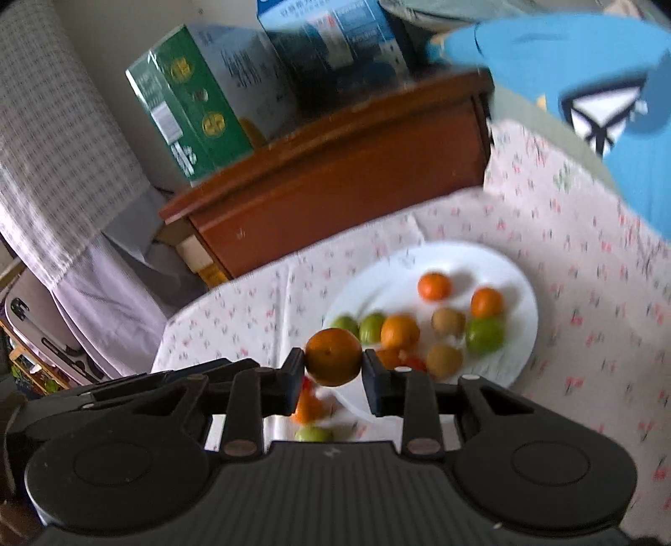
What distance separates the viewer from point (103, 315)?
557 millimetres

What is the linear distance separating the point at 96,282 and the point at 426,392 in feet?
2.261

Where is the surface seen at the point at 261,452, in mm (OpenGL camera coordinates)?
(-14, -35, -56)

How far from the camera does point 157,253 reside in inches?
23.01

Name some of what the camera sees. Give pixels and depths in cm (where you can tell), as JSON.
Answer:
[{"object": "white plate", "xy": [520, 294], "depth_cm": 24.0}, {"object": "orange", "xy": [334, 357], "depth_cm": 13.4}, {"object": "green fruit", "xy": [313, 435]}]

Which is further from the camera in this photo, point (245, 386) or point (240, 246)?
point (240, 246)

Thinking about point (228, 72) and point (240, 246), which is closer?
point (228, 72)

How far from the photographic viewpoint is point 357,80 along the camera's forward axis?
1.615 ft

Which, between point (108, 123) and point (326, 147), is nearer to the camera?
point (326, 147)

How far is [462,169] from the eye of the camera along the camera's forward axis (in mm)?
385

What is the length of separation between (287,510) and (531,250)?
33.5 centimetres

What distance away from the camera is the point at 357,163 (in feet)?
1.248

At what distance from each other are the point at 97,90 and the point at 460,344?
96.1 centimetres

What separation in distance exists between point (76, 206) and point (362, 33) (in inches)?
24.94

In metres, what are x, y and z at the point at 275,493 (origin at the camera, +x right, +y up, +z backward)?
(-0.010, -0.036, -0.044)

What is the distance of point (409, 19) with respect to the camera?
0.336m

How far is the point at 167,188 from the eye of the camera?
77.4cm

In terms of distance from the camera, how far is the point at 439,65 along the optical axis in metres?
0.391
